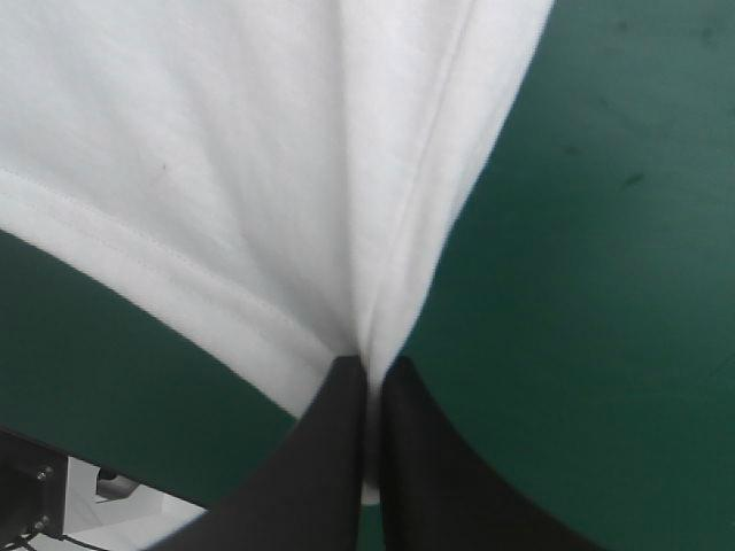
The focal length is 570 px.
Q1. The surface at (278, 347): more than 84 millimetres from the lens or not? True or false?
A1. true

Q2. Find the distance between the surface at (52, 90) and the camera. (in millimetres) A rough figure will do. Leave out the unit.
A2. 177

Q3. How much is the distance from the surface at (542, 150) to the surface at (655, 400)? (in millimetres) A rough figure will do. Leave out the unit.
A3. 87

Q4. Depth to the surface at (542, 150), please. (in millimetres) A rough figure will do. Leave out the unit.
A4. 158

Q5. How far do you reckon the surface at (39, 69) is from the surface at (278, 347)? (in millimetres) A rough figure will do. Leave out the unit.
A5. 113

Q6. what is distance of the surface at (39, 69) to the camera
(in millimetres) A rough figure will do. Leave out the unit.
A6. 175

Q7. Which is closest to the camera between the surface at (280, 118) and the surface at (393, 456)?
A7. surface at (393, 456)

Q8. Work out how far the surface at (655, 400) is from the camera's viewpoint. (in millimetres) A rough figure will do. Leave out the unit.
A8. 177

